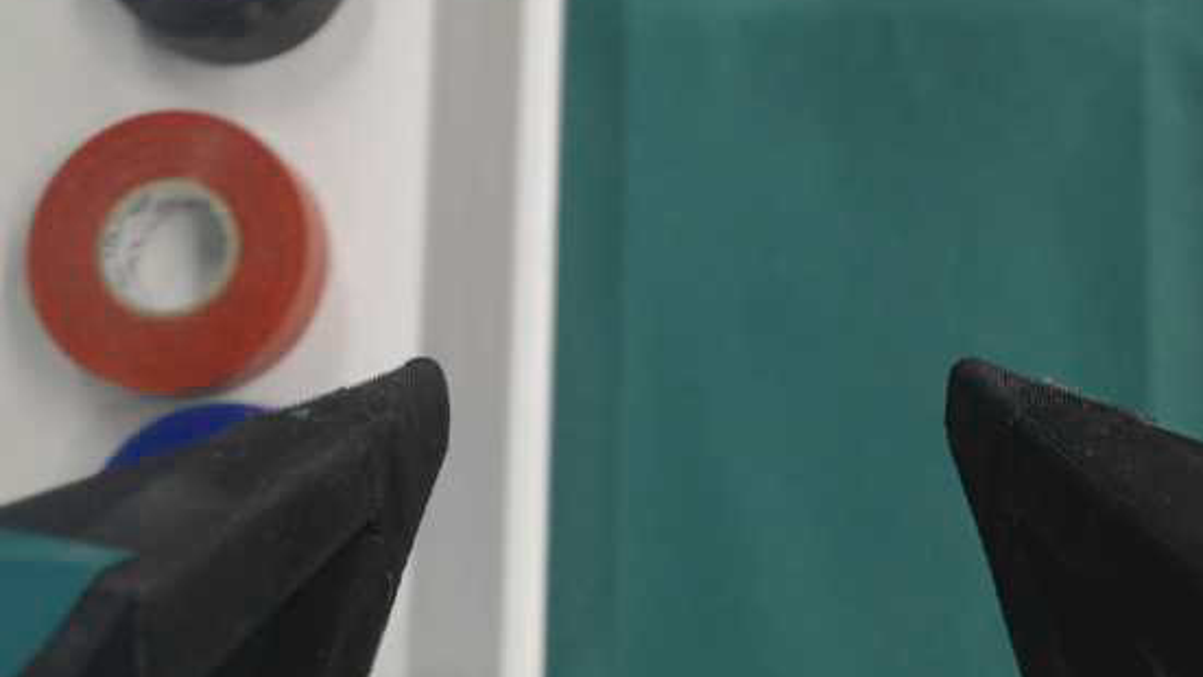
The estimated width of the red-orange tape roll at x=158, y=167 is 3 in.
